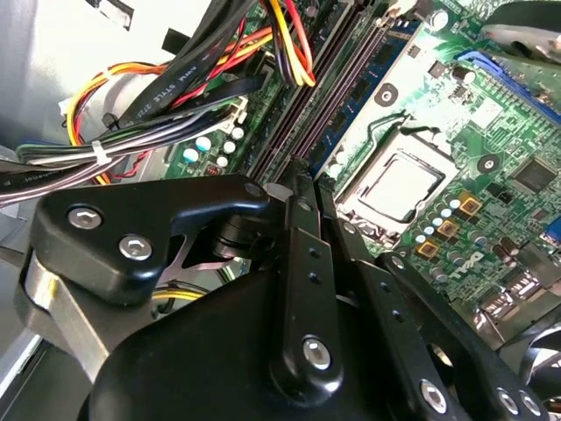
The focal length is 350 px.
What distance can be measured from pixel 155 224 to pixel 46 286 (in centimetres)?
2.4

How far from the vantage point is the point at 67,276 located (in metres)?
0.068

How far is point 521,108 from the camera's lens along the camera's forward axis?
0.584 feet

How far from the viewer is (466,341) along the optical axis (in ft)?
0.302

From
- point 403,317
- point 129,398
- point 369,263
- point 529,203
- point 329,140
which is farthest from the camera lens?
point 529,203

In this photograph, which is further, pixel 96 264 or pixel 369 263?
pixel 369 263

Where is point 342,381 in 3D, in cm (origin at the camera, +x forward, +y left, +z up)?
(6.3, -1.2, -3.1)

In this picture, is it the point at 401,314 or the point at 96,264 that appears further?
the point at 401,314

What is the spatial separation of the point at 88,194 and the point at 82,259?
18mm

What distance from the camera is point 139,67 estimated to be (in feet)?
0.487

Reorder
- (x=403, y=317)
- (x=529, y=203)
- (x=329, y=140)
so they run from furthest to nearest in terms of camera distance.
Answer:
(x=529, y=203)
(x=329, y=140)
(x=403, y=317)

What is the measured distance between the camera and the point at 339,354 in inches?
2.62

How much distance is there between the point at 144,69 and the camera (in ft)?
0.485

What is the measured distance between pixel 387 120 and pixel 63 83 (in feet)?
0.572

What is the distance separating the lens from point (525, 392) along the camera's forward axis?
0.083 meters

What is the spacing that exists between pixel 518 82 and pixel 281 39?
0.122 metres

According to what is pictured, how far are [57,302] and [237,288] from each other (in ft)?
0.121

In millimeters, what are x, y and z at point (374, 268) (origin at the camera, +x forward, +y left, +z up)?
(101, -28, -17)

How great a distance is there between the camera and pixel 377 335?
78mm

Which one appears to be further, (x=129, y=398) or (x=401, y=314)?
(x=401, y=314)

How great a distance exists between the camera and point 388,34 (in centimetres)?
15.2

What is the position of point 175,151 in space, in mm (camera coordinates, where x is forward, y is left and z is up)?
(188, 56, 31)

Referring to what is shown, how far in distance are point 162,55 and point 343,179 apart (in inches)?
4.57
